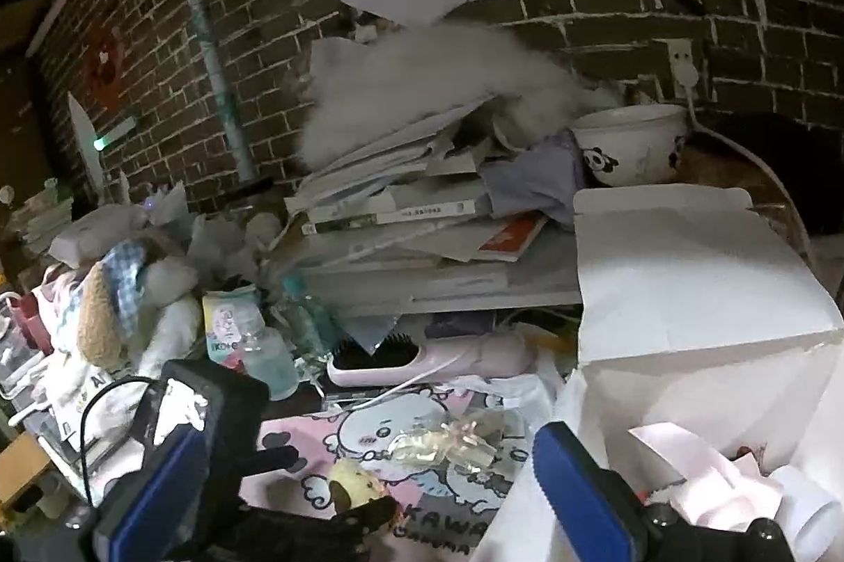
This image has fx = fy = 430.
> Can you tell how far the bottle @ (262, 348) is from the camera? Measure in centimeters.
41.4 cm.
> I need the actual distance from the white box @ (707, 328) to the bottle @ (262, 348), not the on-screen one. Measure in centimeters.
37.4 cm.
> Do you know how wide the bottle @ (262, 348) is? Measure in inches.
1.9 in.
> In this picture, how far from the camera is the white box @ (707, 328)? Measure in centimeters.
14.7 cm.
